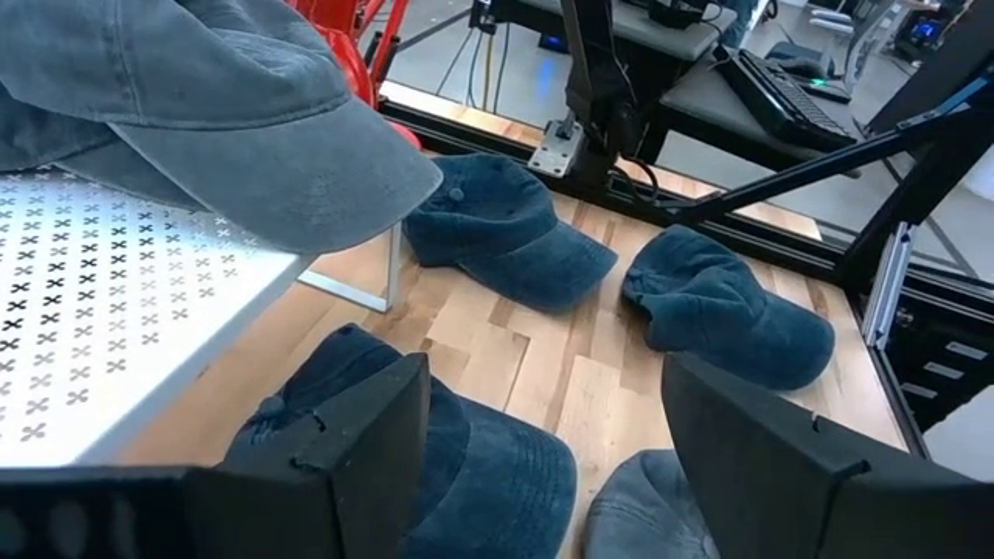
### Is the grey hat seen at x=208, y=78 beyond where the jaws end up after a 35 cm advance along their pointing direction? Reply YES or NO.
NO

### What's the remaining forward stroke to the white perforated sheet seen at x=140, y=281 in centimetres?
11.8 cm

### How much should the end effector move right or left, up or down, and forward or back to get to the blue hat seen at x=499, y=472 in centimetres?
left by 1.2 cm, down by 16.2 cm, forward by 15.8 cm

### Tell me whether the grey hat seen at x=208, y=78 is above or below the gripper axis in the wrist view, and how far. In centimetres, please.
up by 6.6 cm

### how much to nudge the hand left or right for the grey hat seen at x=208, y=78
In centimetres, please.
left by 14.6 cm

